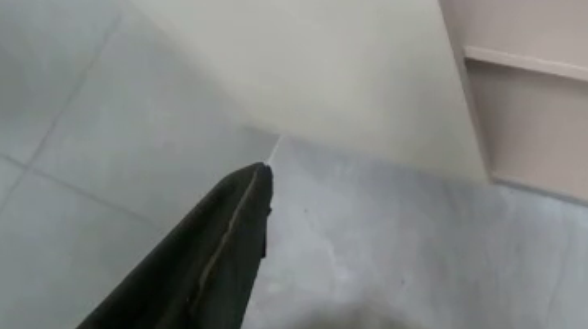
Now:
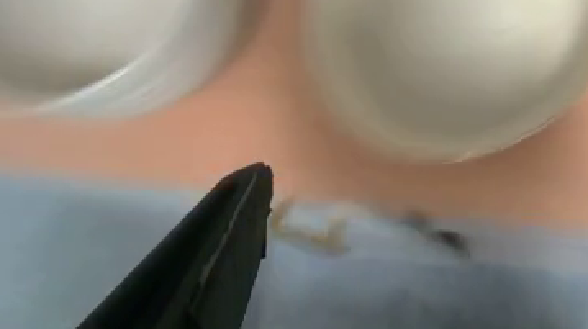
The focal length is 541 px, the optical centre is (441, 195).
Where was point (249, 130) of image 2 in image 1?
out of view
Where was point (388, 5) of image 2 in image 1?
out of view
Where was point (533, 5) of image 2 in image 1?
out of view
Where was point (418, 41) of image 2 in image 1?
out of view
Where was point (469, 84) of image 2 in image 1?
out of view
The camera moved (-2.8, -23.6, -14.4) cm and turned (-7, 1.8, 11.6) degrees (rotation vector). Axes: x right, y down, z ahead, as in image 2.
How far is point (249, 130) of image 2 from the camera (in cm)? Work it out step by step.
Match in image 1: out of view, so can't triangulate
Depth by eye ~ 31.5 cm
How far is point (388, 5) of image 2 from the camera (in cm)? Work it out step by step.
Match in image 1: out of view, so can't triangulate
Depth by eye ~ 30.9 cm
